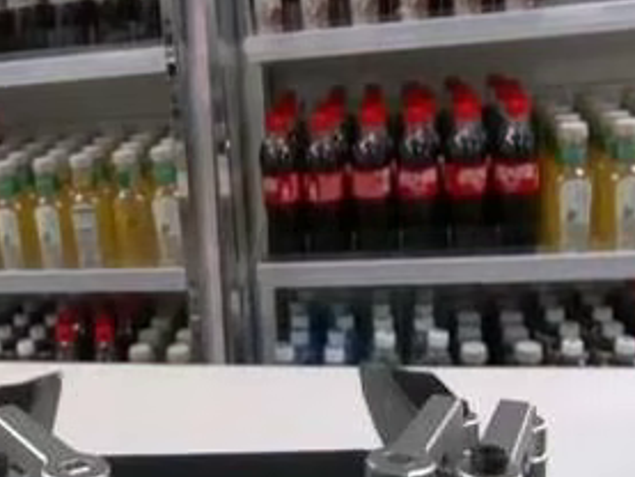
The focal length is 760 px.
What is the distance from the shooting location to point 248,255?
1209 mm

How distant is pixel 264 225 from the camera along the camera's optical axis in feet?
4.018

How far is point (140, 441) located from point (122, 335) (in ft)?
2.489

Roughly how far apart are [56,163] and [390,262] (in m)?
0.578

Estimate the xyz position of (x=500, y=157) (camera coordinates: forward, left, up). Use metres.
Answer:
(1.173, -0.263, 0.120)

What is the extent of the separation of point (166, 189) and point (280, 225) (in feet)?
0.648

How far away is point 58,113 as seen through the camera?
4.939 ft

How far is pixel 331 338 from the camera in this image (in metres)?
1.308

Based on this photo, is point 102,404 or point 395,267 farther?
point 395,267

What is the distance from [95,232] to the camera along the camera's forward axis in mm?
1243

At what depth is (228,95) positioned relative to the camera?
1.141m

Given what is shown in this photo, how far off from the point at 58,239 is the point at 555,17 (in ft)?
2.763

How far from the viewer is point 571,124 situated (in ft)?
3.797

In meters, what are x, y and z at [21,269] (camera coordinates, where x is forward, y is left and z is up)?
(1.271, 0.519, -0.055)

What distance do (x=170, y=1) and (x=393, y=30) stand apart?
32.7cm

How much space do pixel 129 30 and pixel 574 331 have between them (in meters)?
0.855

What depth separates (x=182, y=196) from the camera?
1.126 meters

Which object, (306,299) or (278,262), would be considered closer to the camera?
(278,262)

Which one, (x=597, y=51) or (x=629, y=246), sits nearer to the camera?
(x=629, y=246)

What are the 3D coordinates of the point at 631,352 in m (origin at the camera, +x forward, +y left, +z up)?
(1.205, -0.453, -0.166)

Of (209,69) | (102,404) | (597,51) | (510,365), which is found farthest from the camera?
(597,51)

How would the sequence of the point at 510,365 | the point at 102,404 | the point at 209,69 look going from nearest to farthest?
the point at 102,404 < the point at 209,69 < the point at 510,365

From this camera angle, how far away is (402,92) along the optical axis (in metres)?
1.345
